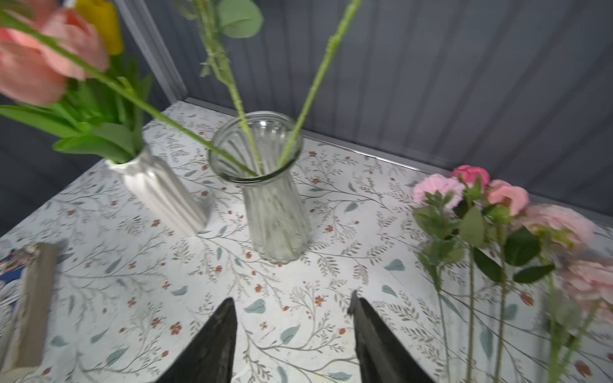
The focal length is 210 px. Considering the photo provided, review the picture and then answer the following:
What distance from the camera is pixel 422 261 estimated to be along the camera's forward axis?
326 mm

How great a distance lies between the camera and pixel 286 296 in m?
0.33

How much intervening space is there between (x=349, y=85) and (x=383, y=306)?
373 millimetres

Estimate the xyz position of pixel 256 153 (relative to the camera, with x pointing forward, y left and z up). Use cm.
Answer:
(24.0, 4.6, 3.5)

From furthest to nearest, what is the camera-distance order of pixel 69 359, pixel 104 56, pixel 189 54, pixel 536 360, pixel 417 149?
pixel 189 54 > pixel 417 149 > pixel 69 359 > pixel 536 360 > pixel 104 56

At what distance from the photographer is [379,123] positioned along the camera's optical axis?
1.482ft

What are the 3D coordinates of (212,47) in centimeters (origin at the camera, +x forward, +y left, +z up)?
(19.1, 7.5, 11.7)

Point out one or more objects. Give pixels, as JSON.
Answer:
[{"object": "clear glass vase", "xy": [270, 189]}]

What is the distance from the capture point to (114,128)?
215 millimetres

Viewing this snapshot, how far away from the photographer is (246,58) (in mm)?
508

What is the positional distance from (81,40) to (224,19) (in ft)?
0.33

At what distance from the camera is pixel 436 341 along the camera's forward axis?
28.2 centimetres

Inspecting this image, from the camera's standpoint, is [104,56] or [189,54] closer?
[104,56]

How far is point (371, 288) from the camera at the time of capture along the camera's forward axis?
32.6 centimetres

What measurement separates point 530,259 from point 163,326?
0.54 metres

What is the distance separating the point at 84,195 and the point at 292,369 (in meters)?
0.56

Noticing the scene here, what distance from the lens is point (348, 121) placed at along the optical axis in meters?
0.49
